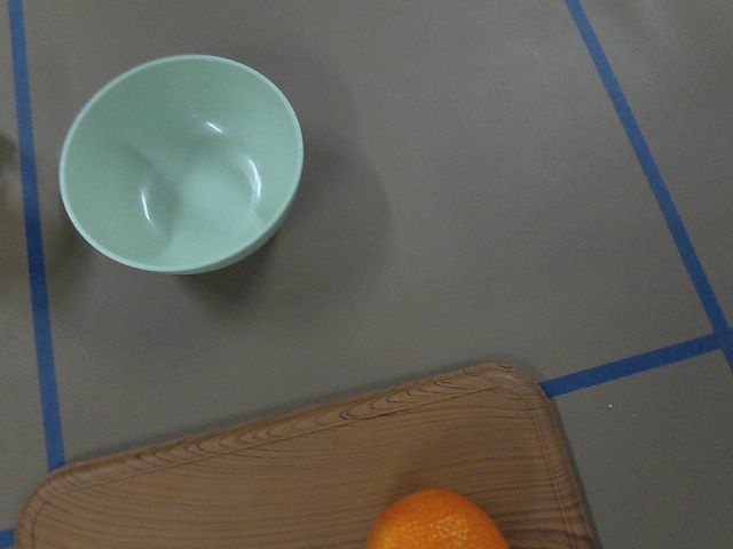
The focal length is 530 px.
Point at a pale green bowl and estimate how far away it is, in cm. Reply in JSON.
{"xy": [181, 157], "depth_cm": 35.4}
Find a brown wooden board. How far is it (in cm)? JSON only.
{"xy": [301, 479], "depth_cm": 29.3}
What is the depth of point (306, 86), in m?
0.38
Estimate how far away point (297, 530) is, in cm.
28.6
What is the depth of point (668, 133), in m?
0.36
